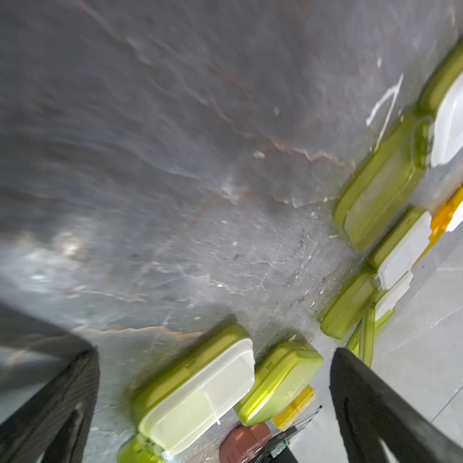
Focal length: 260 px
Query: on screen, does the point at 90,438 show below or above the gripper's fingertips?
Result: Below
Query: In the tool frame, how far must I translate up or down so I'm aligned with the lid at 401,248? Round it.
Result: 3 cm down
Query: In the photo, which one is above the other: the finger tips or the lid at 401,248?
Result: The lid at 401,248
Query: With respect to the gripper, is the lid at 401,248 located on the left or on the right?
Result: Right
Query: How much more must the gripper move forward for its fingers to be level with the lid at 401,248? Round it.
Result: Approximately 13 cm
